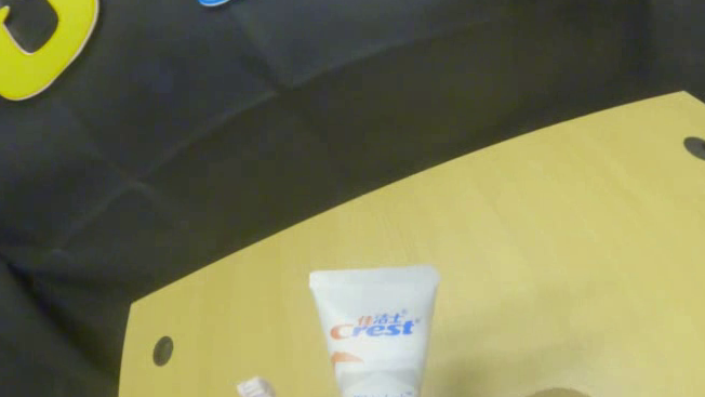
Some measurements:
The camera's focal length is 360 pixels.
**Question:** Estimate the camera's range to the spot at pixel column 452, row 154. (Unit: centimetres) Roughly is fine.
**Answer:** 52 centimetres

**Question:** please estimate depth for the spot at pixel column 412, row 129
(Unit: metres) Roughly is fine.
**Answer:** 0.49 metres

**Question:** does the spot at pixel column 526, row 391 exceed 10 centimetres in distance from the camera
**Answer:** yes

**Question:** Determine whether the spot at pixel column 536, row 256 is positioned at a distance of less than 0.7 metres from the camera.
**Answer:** yes

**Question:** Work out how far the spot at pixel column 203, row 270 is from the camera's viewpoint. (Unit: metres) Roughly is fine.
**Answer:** 0.53 metres

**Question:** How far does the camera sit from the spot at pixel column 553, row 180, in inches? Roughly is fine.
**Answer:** 15 inches

